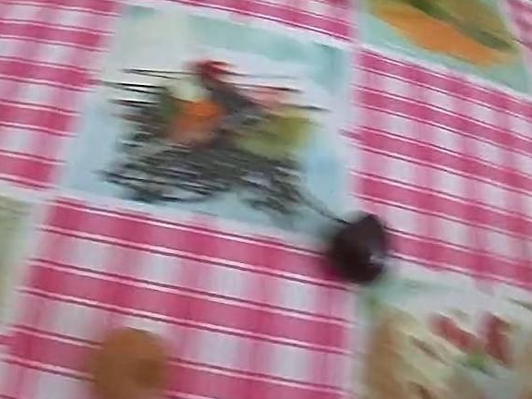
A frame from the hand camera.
Input: After a horizontal flip of the picture, would the dark plum seen at (358, 247) sit further to the right or left than the small brown fruit seen at (126, 368)?
Output: left
Input: If the image were displayed upside down on a monitor, which of the small brown fruit seen at (126, 368) or the dark plum seen at (358, 247) would a viewer see further up the screen?
Output: the small brown fruit
Input: Counting pixel rows from the top of the image, which of the dark plum seen at (358, 247) or the small brown fruit seen at (126, 368) has the lower row index?
Output: the dark plum
Input: If the image were flipped top-to-bottom, would the dark plum seen at (358, 247) lie to the right or left of the small brown fruit seen at (126, 368)?
Output: right
